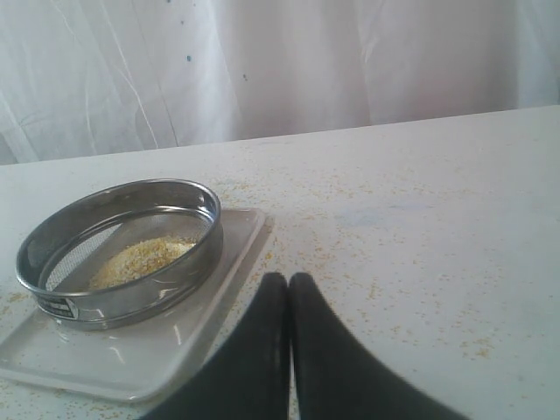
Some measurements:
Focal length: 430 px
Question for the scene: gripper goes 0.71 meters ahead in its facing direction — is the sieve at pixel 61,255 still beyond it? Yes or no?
no
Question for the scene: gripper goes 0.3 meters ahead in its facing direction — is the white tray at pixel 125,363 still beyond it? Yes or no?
no
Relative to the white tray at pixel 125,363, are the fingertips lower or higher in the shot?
In the shot, the fingertips appear higher than the white tray at pixel 125,363.
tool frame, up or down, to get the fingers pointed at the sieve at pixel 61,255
In the gripper's own frame, pointing straight at the sieve at pixel 61,255 requires the gripper to move down.
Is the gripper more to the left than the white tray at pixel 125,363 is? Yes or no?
no
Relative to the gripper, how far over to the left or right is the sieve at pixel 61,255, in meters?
Should be 0.241 meters to the left.
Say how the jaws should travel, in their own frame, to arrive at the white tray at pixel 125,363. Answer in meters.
Shift 0.124 meters to the left, 0.180 meters down and 0.184 meters forward.
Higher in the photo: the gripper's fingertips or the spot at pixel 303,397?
The gripper's fingertips are higher in the photo.
